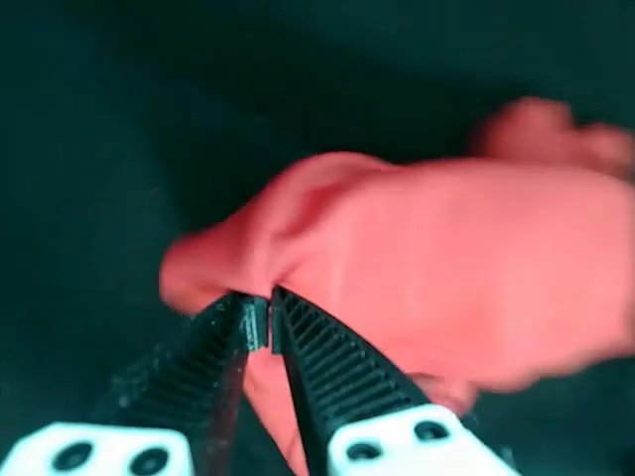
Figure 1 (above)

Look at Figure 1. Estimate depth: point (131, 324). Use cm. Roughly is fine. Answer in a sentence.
In camera coordinates, point (131, 324) has a depth of 24 cm.
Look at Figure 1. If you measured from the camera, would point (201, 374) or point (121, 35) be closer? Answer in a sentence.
Between point (121, 35) and point (201, 374), the nearer to the camera turns out to be point (201, 374).
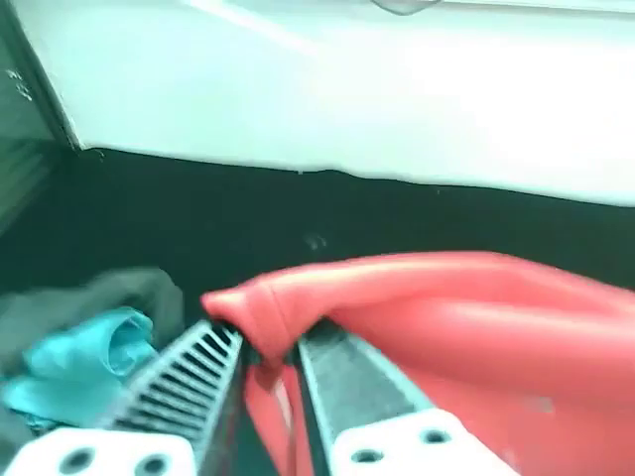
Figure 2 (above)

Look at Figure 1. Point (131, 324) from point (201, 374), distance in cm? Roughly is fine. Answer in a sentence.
The 3D distance between point (131, 324) and point (201, 374) comes to 16 cm.
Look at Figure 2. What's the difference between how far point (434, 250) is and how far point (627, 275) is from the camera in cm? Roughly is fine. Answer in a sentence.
Compared with point (627, 275), point (434, 250) is farther from the lens by 11 cm.
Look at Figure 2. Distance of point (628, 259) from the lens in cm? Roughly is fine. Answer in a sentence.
Point (628, 259) appears at a camera distance of 47 cm.
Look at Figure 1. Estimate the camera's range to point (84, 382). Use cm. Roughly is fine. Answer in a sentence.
In camera coordinates, point (84, 382) has a depth of 24 cm.
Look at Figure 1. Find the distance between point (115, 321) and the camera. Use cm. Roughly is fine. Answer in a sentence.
The depth at point (115, 321) is 24 cm.
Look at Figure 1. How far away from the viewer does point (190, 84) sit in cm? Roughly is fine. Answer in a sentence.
Point (190, 84) is at a depth of 22 cm.
